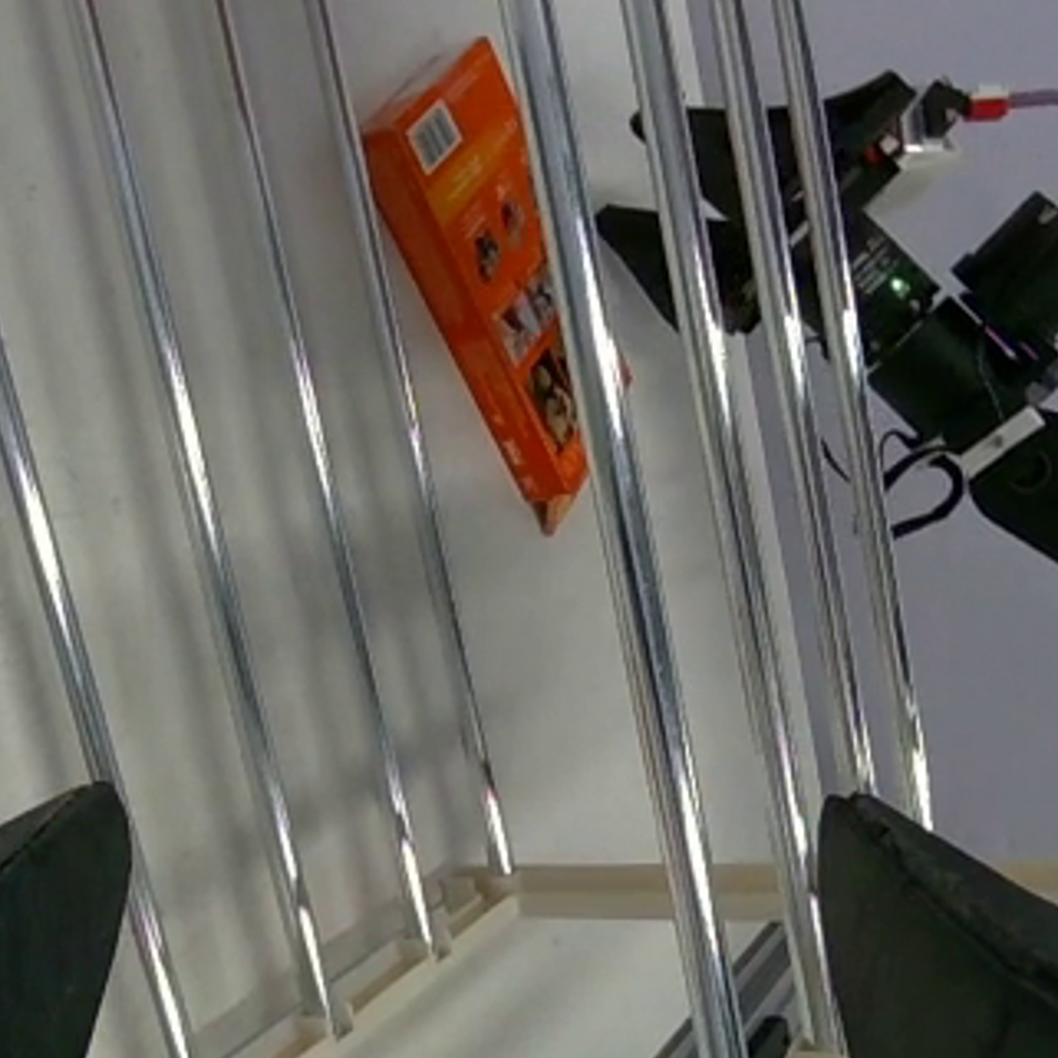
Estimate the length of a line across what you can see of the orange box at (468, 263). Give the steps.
True size ≈ 16.2 cm
Opposite edges: (430, 71), (509, 465)
Apparent size = √((509 − 430)² + (465 − 71)²) = 402 px
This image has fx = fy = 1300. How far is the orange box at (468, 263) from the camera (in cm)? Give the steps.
Depth = focal length × true size / apparent size = 1300 × 16.2 / 402 = 52.4 cm
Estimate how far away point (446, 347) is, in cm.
54.2
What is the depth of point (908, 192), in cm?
63.0
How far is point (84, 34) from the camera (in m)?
0.38
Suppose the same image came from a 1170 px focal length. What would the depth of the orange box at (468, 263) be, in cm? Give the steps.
Depth = focal length × true size / apparent size = 1170 × 16.2 / 402 = 47.1 cm
